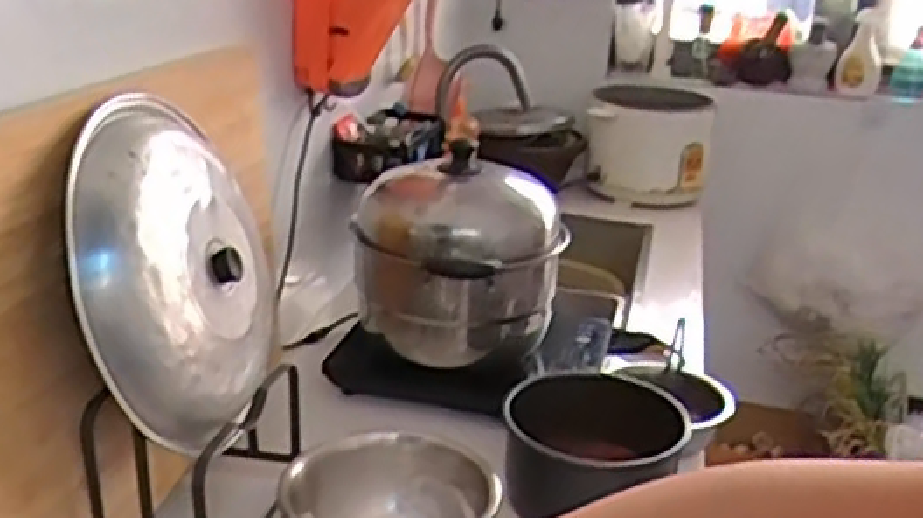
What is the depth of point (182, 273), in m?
0.864
